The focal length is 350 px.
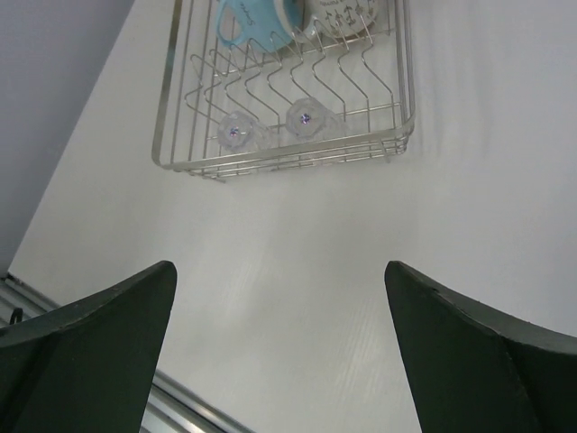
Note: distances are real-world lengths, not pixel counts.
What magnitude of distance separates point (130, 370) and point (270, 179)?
0.40 meters

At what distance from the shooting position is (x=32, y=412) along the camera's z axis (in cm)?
6.6

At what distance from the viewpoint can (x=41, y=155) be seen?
2.348ft

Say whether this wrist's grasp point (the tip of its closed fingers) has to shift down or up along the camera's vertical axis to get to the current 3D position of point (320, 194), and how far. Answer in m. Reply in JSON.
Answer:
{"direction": "up", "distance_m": 0.052}

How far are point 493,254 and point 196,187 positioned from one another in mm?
401

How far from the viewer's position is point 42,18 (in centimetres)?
66.2

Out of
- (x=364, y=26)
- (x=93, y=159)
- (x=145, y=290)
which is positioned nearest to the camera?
(x=145, y=290)

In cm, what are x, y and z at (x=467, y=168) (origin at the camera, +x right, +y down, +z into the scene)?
(20.1, -5.7, 39.4)

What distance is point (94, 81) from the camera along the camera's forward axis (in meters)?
0.77

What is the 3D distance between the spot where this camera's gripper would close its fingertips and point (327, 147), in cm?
22.9

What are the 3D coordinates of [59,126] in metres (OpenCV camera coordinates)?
(-0.481, -0.194, 0.733)

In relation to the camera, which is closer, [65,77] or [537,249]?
[537,249]

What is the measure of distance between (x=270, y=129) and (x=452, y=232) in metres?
0.27

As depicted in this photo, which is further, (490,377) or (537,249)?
(537,249)

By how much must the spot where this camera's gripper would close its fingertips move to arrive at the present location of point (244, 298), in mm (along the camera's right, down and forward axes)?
(-53, 82, 309)

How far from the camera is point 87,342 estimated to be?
83mm

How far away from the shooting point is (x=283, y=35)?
1.602 feet

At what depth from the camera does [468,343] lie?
0.08 m

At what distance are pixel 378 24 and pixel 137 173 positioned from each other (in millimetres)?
438

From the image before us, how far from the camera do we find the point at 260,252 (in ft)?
1.53

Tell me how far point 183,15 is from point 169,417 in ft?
2.20

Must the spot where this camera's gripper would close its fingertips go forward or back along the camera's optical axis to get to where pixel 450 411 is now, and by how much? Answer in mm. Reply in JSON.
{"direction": "back", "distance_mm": 57}

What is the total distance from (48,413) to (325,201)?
0.40 m

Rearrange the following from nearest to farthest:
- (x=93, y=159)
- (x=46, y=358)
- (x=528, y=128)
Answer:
1. (x=46, y=358)
2. (x=528, y=128)
3. (x=93, y=159)

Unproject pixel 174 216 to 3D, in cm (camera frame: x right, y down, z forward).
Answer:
(-17.4, -0.4, 53.9)

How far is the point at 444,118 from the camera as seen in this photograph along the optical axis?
1.372 ft

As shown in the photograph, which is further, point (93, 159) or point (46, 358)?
point (93, 159)
